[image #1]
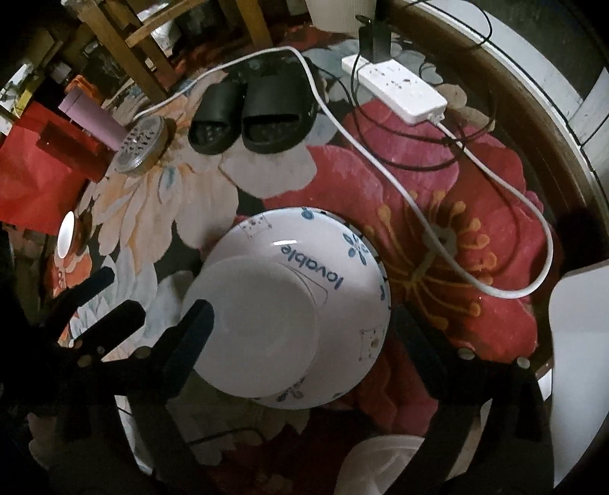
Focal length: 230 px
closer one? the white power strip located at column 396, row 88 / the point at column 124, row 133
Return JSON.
{"result": "white power strip located at column 396, row 88"}

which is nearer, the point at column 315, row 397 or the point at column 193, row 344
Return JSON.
{"result": "point at column 193, row 344"}

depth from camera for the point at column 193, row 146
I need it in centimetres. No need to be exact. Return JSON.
{"result_cm": 32}

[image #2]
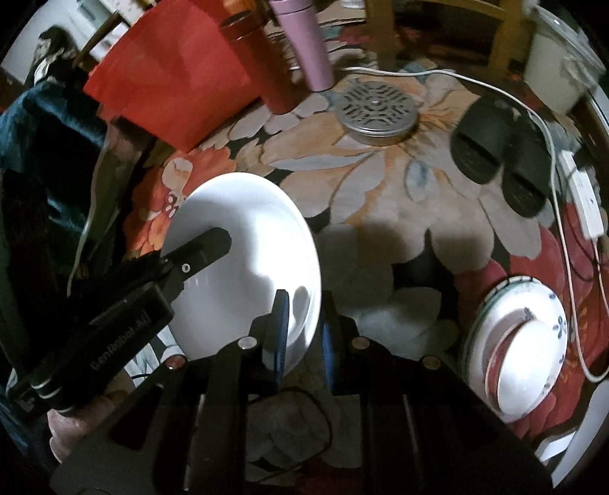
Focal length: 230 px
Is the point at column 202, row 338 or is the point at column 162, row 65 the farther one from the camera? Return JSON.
{"result": "point at column 162, row 65"}

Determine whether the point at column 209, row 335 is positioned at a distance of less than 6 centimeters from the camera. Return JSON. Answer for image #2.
{"result": false}

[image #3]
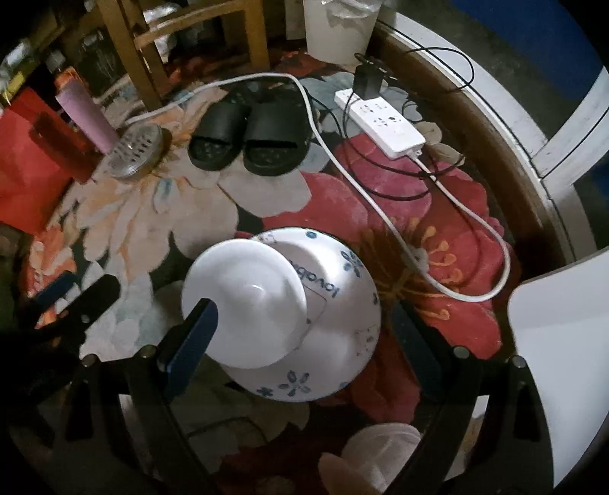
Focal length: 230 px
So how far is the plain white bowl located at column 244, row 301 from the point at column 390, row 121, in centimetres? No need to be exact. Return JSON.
{"result_cm": 38}

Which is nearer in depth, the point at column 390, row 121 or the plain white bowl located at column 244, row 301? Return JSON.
{"result": "plain white bowl located at column 244, row 301"}

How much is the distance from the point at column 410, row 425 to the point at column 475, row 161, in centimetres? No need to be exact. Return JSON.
{"result_cm": 48}

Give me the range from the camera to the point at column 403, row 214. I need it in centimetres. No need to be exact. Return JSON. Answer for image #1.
{"result_cm": 25}

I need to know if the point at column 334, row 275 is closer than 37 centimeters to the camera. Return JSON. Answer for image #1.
{"result": true}

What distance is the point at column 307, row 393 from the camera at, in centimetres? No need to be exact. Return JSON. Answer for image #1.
{"result_cm": 17}

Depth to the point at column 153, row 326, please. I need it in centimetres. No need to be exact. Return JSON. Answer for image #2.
{"result_cm": 8}

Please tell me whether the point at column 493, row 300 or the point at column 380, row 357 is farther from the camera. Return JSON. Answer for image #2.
{"result": "point at column 493, row 300"}

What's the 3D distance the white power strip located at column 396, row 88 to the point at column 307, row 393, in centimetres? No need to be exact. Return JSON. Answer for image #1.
{"result_cm": 40}

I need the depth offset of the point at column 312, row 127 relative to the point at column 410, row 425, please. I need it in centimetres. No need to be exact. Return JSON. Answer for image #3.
{"result_cm": 14}

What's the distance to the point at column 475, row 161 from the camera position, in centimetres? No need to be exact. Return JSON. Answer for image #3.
{"result_cm": 35}

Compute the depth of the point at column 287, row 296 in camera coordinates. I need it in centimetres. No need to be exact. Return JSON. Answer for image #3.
{"result_cm": 19}

